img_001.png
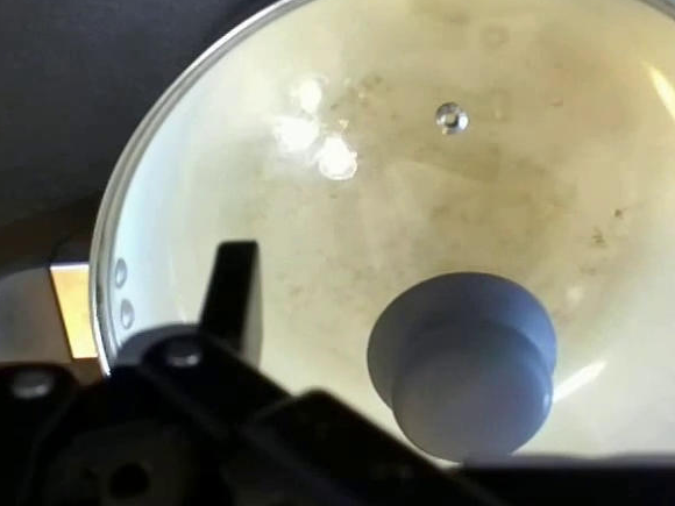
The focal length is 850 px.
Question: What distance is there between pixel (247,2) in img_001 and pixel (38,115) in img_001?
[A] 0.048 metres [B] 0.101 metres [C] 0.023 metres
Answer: [B] 0.101 metres

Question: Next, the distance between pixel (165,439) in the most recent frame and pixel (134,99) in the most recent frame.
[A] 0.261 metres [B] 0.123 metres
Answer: [A] 0.261 metres

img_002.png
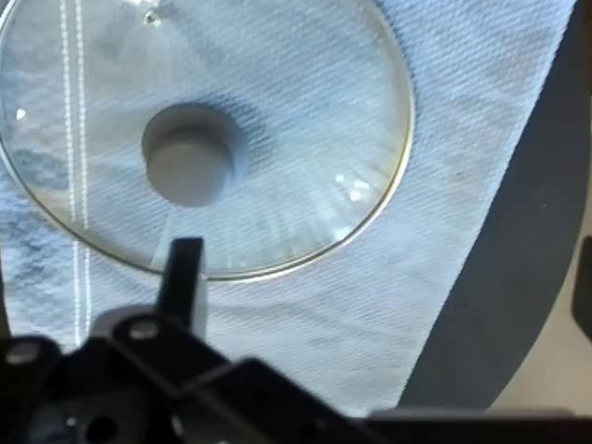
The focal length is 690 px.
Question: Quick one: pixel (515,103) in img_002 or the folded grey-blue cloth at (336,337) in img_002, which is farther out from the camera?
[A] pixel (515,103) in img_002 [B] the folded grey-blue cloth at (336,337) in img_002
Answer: [B] the folded grey-blue cloth at (336,337) in img_002

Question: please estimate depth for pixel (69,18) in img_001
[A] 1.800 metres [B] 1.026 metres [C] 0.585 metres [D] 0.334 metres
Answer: [D] 0.334 metres

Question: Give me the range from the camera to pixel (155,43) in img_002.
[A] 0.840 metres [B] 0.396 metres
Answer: [B] 0.396 metres

